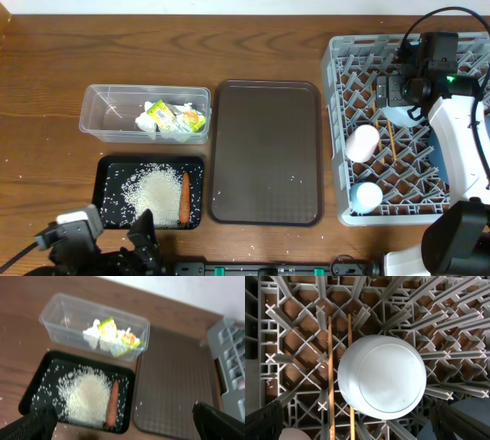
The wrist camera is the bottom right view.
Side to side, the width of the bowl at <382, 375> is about 113 mm.
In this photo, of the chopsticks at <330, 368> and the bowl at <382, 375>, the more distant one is the chopsticks.
